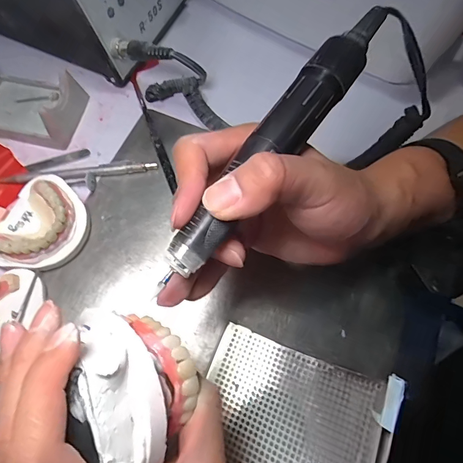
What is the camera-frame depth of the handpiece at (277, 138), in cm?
18.8
